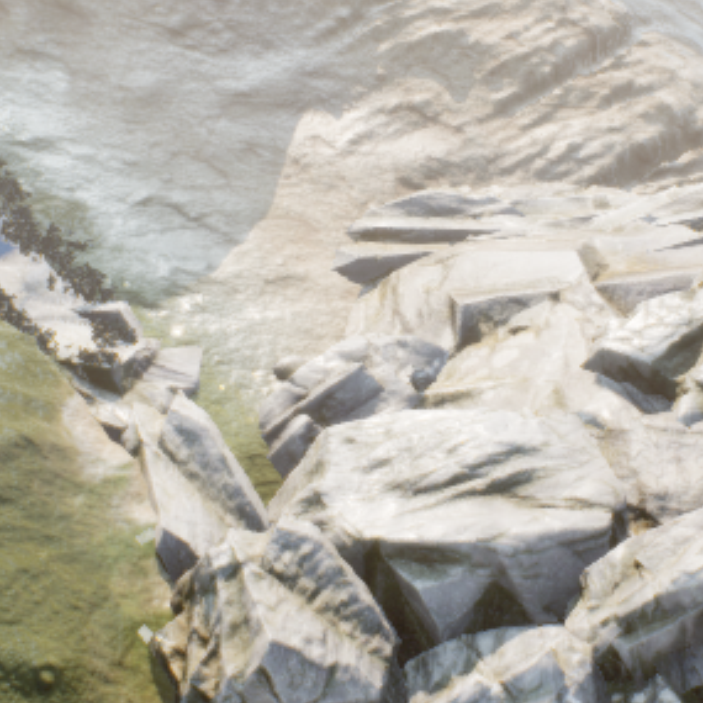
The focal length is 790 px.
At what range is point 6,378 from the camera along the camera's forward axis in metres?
16.1

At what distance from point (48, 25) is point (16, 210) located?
11283 mm

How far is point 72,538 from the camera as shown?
1413cm

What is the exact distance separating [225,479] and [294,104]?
19.6m

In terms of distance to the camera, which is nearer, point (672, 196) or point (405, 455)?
point (405, 455)

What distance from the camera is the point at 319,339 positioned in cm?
2321

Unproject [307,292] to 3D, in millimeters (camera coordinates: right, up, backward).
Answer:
(-1286, 2000, -24698)

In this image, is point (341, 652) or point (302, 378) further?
point (302, 378)

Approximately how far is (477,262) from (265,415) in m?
8.90

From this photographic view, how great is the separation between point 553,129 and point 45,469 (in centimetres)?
2765

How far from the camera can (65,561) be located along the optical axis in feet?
45.0

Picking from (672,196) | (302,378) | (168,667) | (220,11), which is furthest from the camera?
(220,11)

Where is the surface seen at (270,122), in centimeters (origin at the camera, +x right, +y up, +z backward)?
(-316, 926, -3069)

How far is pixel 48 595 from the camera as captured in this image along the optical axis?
13033 millimetres

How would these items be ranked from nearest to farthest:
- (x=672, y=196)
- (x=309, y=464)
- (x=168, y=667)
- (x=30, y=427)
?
(x=168, y=667), (x=30, y=427), (x=309, y=464), (x=672, y=196)

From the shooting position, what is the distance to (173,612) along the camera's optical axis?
14.2 m

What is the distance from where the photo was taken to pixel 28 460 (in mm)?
14785

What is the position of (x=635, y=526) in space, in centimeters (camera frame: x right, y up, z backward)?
(527, -311, -1478)

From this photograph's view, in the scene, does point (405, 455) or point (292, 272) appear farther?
point (292, 272)

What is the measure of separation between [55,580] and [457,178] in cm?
2323

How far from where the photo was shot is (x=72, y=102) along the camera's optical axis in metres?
27.2

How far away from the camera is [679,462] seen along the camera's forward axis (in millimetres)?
15425

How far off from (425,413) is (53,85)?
1883 centimetres
